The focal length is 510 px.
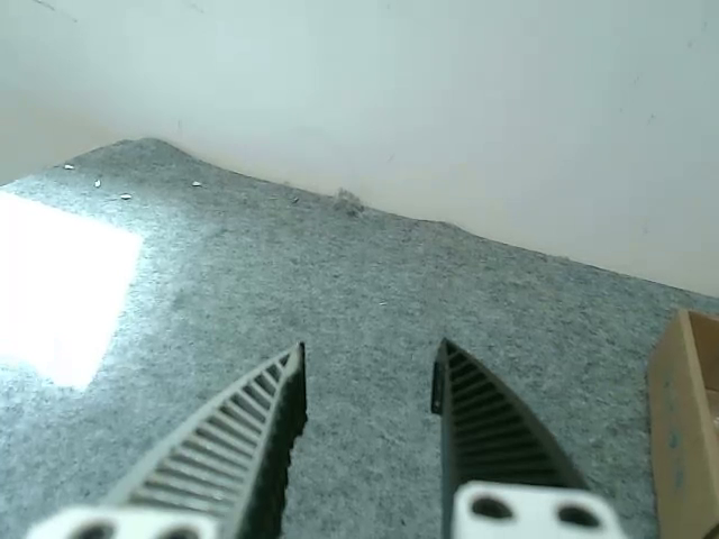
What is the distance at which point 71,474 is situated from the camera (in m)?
0.283

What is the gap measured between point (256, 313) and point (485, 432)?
0.324 m

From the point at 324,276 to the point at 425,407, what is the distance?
14.9cm

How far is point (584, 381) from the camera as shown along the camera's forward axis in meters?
0.394

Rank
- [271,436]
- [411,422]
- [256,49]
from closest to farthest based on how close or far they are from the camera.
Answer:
[271,436] → [411,422] → [256,49]

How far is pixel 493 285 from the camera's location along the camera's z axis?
470 mm

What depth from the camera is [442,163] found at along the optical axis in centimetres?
51.7

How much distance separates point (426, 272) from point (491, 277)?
0.204 ft

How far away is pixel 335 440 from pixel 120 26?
460mm

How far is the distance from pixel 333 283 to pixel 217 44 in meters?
0.268

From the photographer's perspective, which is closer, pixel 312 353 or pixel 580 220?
pixel 312 353

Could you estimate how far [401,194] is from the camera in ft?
1.820

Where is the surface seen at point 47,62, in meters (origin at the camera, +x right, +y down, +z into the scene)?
(-0.337, -0.229, 0.568)

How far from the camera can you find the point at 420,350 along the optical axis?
0.393 m

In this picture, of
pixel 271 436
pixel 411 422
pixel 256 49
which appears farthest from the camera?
pixel 256 49

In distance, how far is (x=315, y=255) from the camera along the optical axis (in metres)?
0.464

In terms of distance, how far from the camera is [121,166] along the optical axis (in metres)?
0.522

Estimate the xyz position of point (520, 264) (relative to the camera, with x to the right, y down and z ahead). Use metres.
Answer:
(0.165, -0.004, 0.501)

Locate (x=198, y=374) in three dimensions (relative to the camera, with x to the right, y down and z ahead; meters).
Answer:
(-0.104, 0.072, 0.347)

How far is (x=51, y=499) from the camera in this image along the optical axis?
0.271m

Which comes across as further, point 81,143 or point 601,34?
point 81,143

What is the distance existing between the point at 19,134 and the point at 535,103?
61.6 cm

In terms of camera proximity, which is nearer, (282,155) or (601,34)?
(601,34)
